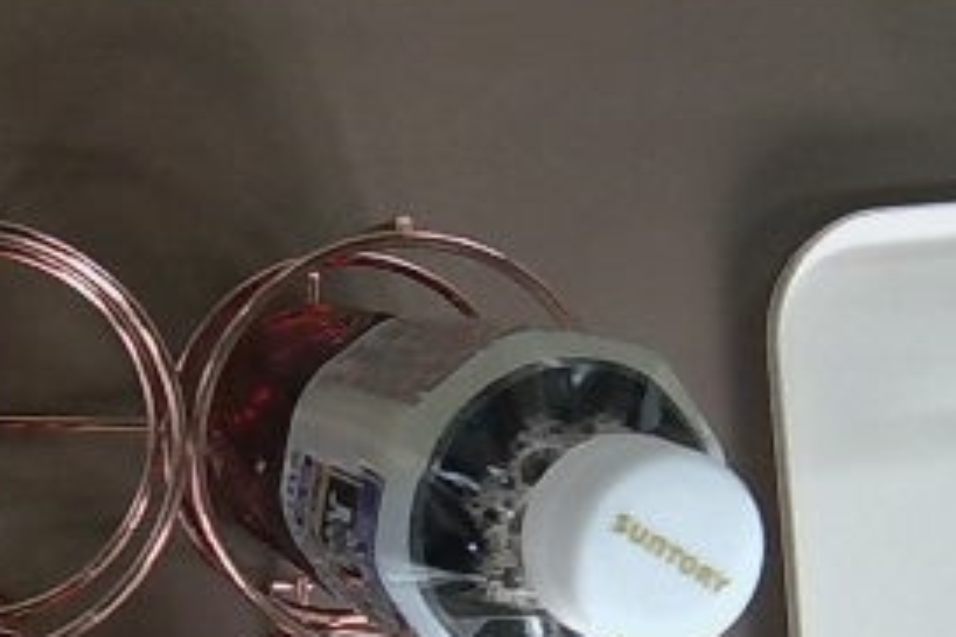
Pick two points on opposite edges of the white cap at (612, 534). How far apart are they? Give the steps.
Physical size ≈ 3.8 cm
Edge pixels: (525, 505), (755, 582)
Apparent size = sqrt((755 - 525)^2 + (582 - 505)^2) = 243 px
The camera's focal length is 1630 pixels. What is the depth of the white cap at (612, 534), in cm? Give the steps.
Depth = focal length * physical size / apparent size = 1630 * 3.8 / 243 = 25.5 cm
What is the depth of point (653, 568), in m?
0.254
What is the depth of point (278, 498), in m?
0.357
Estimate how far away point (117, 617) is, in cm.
43.6
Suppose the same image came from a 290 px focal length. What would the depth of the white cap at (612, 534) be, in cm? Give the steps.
Depth = focal length * physical size / apparent size = 290 * 3.8 / 243 = 4.5 cm
